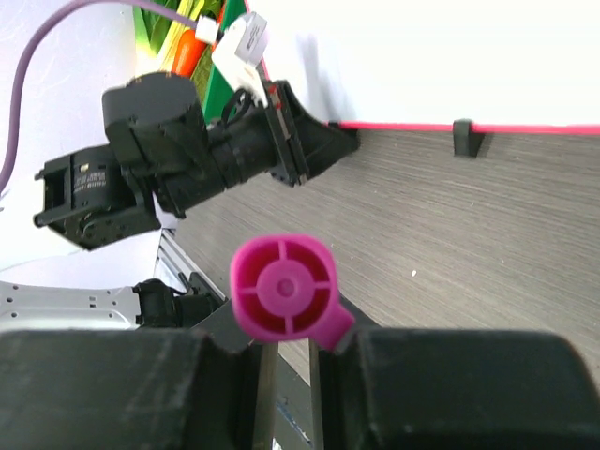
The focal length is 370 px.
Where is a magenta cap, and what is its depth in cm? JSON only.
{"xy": [284, 274], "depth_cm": 6.5}
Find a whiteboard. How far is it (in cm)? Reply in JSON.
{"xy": [507, 80], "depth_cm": 25.7}
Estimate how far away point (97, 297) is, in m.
0.500
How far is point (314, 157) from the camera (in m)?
0.376
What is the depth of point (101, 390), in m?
0.031
